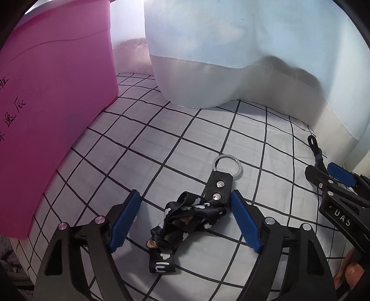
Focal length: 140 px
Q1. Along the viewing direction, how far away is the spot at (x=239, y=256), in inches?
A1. Roughly 3.5 in.

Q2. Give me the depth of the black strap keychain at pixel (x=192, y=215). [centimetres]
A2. Roughly 8.9 cm.

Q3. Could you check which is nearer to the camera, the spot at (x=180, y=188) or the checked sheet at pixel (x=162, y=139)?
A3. The spot at (x=180, y=188).

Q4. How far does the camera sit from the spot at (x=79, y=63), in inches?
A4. Roughly 4.0 in.

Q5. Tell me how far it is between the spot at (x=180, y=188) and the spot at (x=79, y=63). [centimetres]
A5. Roughly 18.2 cm.

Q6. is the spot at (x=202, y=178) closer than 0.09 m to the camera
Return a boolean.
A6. False

